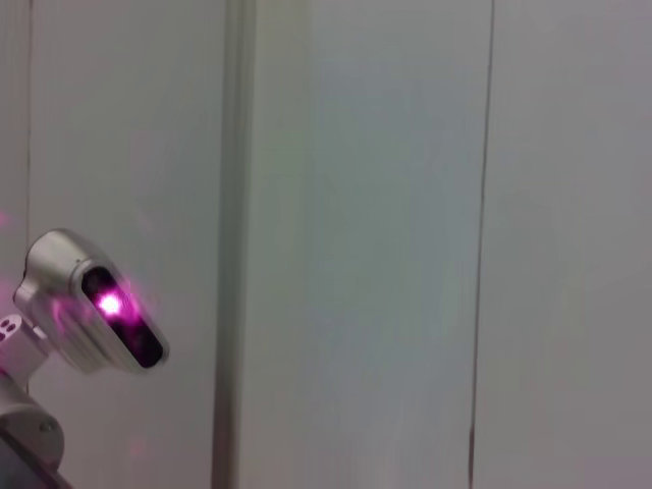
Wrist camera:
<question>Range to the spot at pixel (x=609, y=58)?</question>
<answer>383 mm</answer>
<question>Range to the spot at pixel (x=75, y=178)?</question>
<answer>1161 mm</answer>
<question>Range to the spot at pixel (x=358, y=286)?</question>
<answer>697 mm</answer>
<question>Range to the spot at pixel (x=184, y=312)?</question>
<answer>1208 mm</answer>
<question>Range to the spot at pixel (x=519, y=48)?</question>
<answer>456 mm</answer>
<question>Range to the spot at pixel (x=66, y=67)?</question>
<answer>1139 mm</answer>
